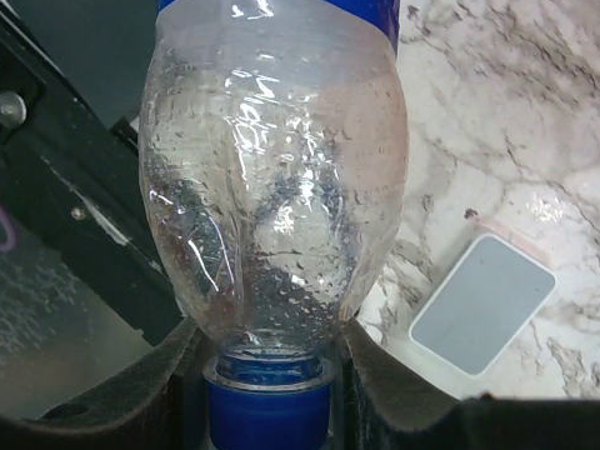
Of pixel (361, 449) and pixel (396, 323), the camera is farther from pixel (396, 323).
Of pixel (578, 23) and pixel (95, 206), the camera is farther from pixel (95, 206).
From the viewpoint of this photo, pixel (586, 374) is 39 cm away.
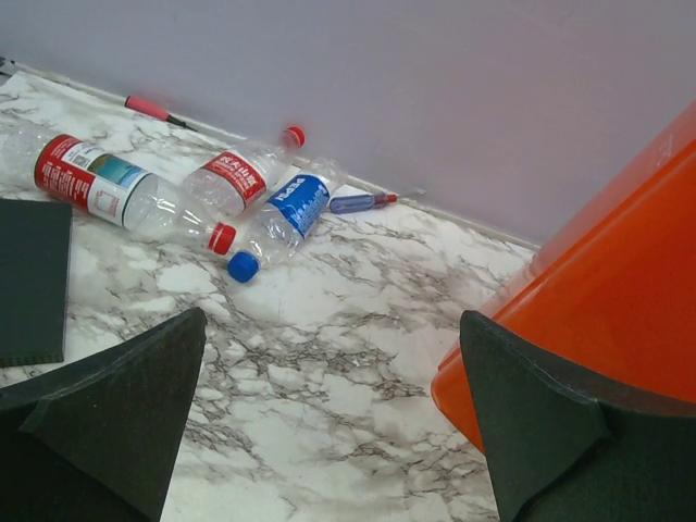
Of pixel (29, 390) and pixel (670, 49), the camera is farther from pixel (670, 49).
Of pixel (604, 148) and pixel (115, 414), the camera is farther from pixel (604, 148).
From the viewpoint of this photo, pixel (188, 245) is 46 cm away.
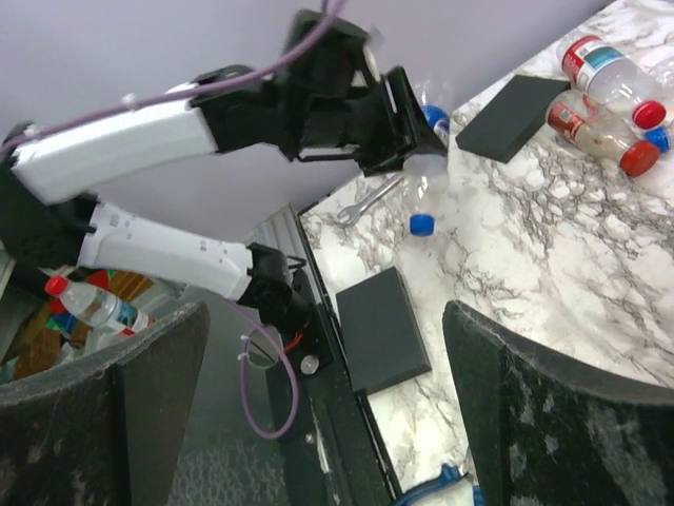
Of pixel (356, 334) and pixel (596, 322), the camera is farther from pixel (356, 334).
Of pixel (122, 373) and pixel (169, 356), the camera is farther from pixel (169, 356).
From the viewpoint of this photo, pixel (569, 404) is 7 cm away.
